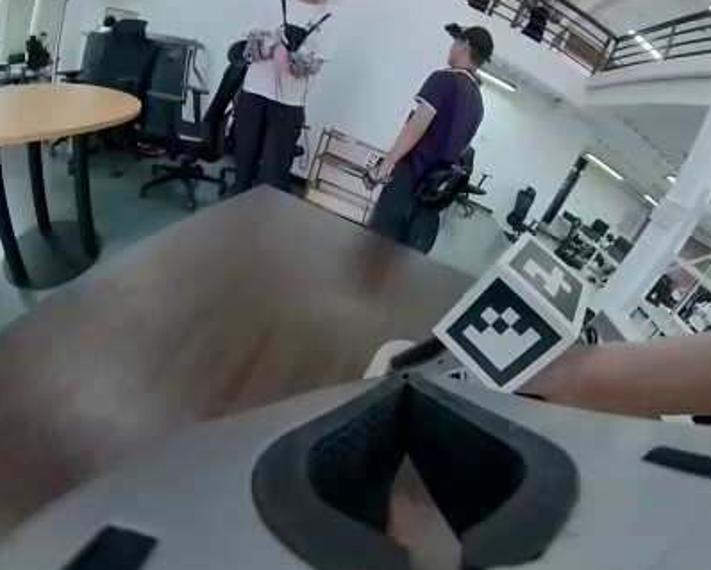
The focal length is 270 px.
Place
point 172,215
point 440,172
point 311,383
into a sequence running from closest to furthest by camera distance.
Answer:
point 311,383
point 440,172
point 172,215

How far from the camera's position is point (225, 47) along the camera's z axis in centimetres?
192.1

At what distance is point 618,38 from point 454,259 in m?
4.163

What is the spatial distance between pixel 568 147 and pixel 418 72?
395.1 cm

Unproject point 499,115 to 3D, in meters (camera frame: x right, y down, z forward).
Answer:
(2.469, -2.968, 3.726)

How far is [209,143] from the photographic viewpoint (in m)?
1.562

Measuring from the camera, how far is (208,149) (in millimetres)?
1590

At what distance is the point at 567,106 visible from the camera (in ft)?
10.296

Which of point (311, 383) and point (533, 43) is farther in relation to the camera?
point (533, 43)

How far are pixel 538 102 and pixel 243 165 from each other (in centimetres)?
491.6

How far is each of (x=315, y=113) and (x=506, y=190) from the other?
13.129 feet

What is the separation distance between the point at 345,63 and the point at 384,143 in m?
0.814

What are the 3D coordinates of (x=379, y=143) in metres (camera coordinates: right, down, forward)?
(0.195, -1.293, 2.261)

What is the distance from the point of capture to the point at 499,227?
15.296 ft

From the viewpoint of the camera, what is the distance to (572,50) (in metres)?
2.241

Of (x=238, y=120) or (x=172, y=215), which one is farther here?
(x=172, y=215)

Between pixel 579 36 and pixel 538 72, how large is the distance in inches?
42.24

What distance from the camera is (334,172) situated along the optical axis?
2413 millimetres

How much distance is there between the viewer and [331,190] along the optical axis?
8.249 ft

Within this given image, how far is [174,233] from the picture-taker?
0.418 meters

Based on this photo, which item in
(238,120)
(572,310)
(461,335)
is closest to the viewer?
(572,310)

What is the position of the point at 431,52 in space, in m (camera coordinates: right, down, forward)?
(0.591, -1.988, 1.746)

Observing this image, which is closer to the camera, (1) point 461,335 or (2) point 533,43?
(1) point 461,335
